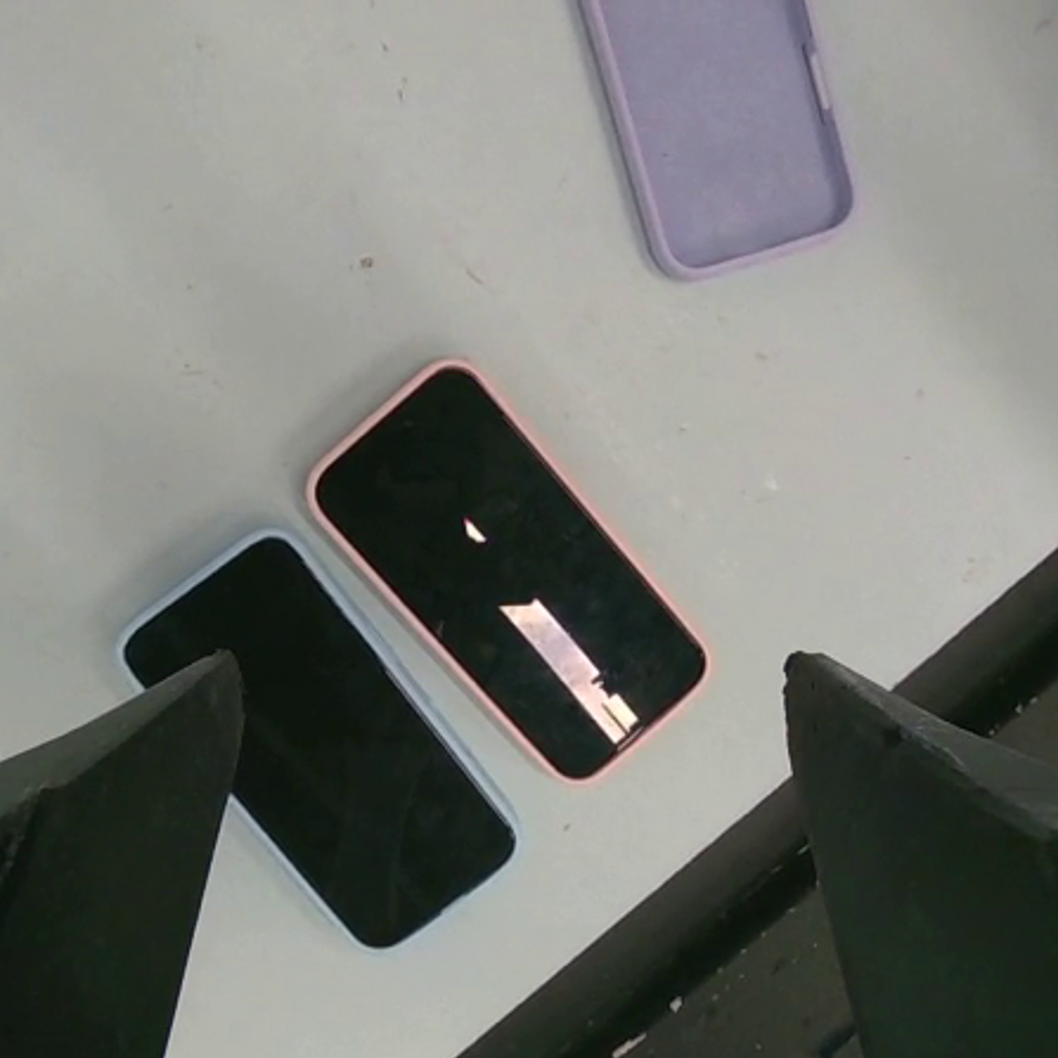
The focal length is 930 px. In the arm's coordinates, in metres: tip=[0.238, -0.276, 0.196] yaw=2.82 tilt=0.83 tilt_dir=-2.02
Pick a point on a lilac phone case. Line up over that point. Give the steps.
Lilac phone case: pixel (715, 81)
Spot straight below the gripper: (451, 594)
Offset right in the picture ≈ 0.096 m
Offset up in the picture ≈ 0.180 m
Picture right, in the arm's axes = (cos(yaw), sin(yaw)) = (cos(2.82), sin(2.82)) = (-0.949, 0.316)
Picture up, in the arm's axes = (-sin(yaw), cos(yaw)) = (-0.316, -0.949)
Move = offset right × picture right + offset up × picture up = 0.096 × (-0.949, 0.316) + 0.180 × (-0.316, -0.949) = (-0.148, -0.140) m
Goal = tip + move = (0.238, -0.276) + (-0.148, -0.140) = (0.090, -0.416) m
Distance to move = √((-0.148)² + (-0.140)²) = 0.204 m
Lined up before the move (within 0.02 m)? 0.204 ≥ 0.02, so no
